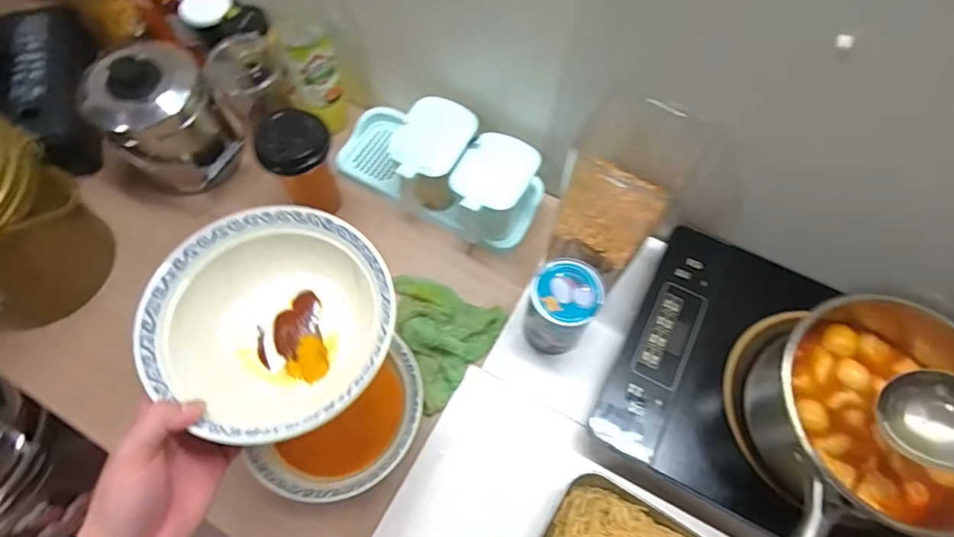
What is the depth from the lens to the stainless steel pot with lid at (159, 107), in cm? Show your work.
Opposite edges: (106, 54), (227, 177)
Actual size across the line of sight ~ 22.0 cm
Size in the image = sqrt((227 - 106)**2 + (177 - 54)**2) = 173 px
Focal length ~ 510 px
Depth = focal length * actual size / size in the image = 510 * 22.0 / 173 = 64.9 cm
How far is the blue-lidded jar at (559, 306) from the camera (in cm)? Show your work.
Opposite edges: (563, 258), (563, 353)
Actual size across the line of sight ~ 10.6 cm
Size in the image = 353 - 258 = 95 px
Depth = focal length * actual size / size in the image = 510 * 10.6 / 95 = 56.9 cm
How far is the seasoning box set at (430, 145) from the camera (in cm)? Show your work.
Opposite edges: (360, 116), (535, 214)
Actual size across the line of sight ~ 26.5 cm
Size in the image = sqrt((535 - 360)**2 + (214 - 116)**2) = 201 px
Depth = focal length * actual size / size in the image = 510 * 26.5 / 201 = 67.2 cm
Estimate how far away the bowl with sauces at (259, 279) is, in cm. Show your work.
Opposite edges: (132, 327), (395, 327)
Actual size across the line of sight ~ 21.4 cm
Size in the image = 395 - 132 = 263 px
Depth = focal length * actual size / size in the image = 510 * 21.4 / 263 = 41.5 cm
